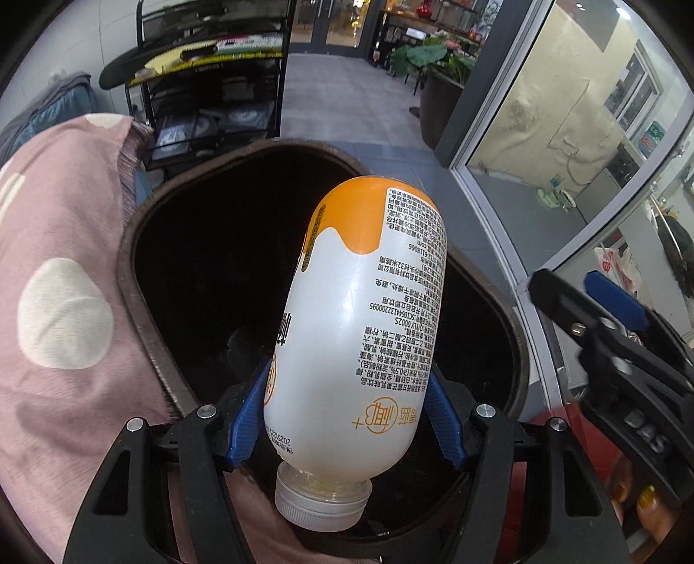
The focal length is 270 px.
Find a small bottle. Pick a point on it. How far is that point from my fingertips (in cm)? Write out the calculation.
Where the fingertips would meet: pixel (347, 360), depth ~ 13.1 cm
Small bottle: pixel (350, 367), depth ~ 7.2 cm
Ahead = object depth - fingertip depth = 7.2 - 13.1 = -5.9 cm
Right of the fingertips ~ 0.1 cm
Down from the fingertips ~ -1.4 cm
Straight-line distance = sqrt(ahead**2 + right**2 + down**2) = sqrt((-5.9)**2 + 0.1**2 + (-1.4)**2) = 6.1 cm
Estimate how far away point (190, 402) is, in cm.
10.5
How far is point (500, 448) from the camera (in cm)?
5.5
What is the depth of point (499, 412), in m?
0.07
